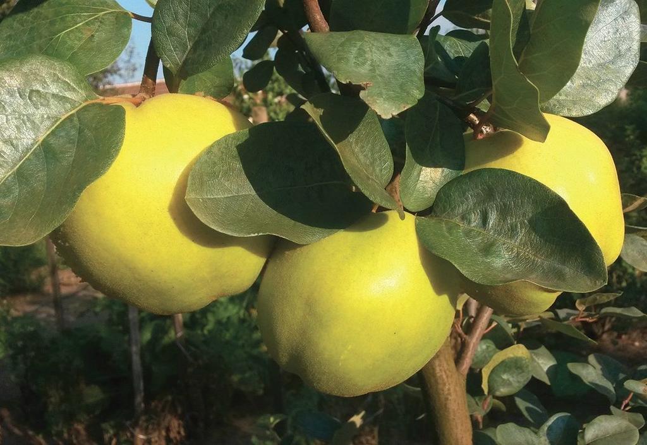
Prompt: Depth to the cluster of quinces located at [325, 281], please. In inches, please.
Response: 17.0 inches or so.

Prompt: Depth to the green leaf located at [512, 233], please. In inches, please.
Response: 16.2 inches or so.

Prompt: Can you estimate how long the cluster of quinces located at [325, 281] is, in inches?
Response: Roughly 9.9 inches.

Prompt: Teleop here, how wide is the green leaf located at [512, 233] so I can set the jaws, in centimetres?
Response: I'd estimate 4.7 centimetres.

